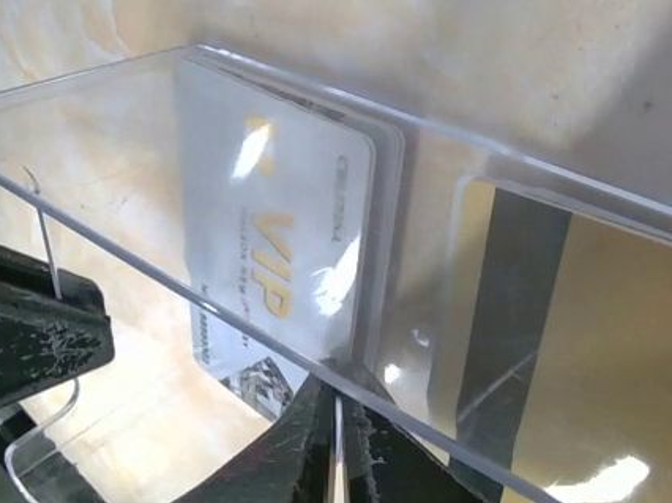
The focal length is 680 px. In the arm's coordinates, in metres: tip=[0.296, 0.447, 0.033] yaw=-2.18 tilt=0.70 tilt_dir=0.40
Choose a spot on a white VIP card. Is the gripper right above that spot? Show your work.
White VIP card: pixel (280, 254)
Where the gripper would land: (372, 348)
Gap right in the image ≈ -0.017 m
Gap up in the image ≈ 0.024 m
Image right, in the arm's axes = (cos(yaw), sin(yaw)) = (cos(-2.18), sin(-2.18)) = (-0.572, -0.820)
Image up, in the arm's axes = (-sin(yaw), cos(yaw)) = (0.820, -0.572)
Move = gap right * image right + gap up * image up = -0.017 * (-0.572, -0.820) + 0.024 * (0.820, -0.572) = (0.029, 0.000) m
Goal = tip + move = (0.296, 0.447) + (0.029, 0.000) = (0.325, 0.447) m
Length of the move = sqrt(0.029^2 + 0.000^2) = 0.029 m
Lined up (within 0.02 m)? 0.029 >= 0.02, so no
